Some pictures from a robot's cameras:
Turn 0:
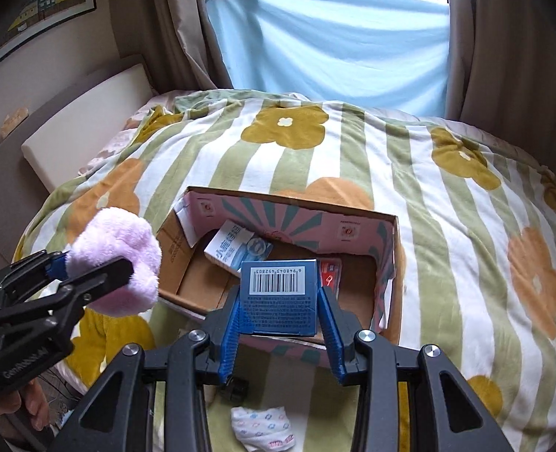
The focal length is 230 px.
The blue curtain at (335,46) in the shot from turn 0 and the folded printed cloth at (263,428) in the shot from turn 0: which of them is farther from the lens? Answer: The blue curtain is more distant.
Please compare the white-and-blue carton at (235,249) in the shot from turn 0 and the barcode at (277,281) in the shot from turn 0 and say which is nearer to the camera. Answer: It looks like the barcode is nearer.
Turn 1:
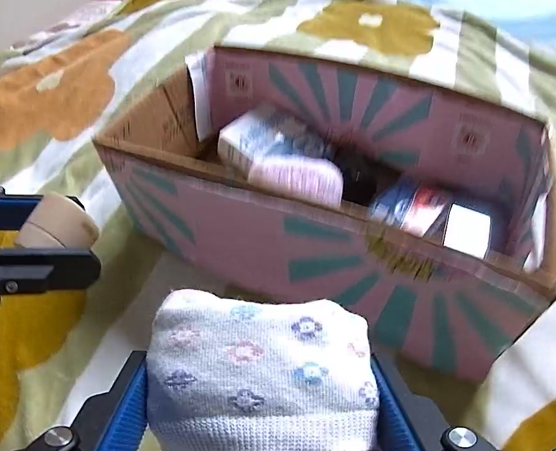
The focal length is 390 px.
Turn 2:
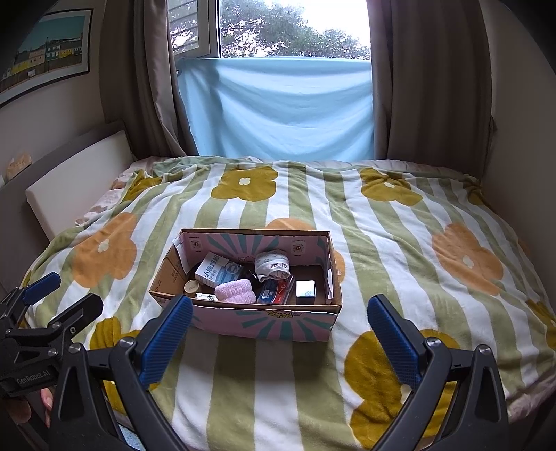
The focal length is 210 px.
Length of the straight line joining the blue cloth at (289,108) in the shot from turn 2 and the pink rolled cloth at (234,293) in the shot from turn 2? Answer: Close to 1.040 m.
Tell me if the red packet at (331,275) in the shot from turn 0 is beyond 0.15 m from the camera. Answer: yes
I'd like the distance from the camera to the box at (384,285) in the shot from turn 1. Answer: About 0.212 m from the camera.
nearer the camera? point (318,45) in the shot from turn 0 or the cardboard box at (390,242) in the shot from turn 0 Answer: The cardboard box at (390,242) in the shot from turn 0 is in front.
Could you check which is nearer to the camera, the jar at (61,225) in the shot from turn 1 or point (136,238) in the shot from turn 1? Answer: The closer one is the jar at (61,225) in the shot from turn 1.
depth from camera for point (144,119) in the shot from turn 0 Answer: Roughly 0.683 m from the viewpoint.
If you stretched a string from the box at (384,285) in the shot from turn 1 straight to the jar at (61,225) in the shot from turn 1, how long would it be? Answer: Roughly 0.168 m.
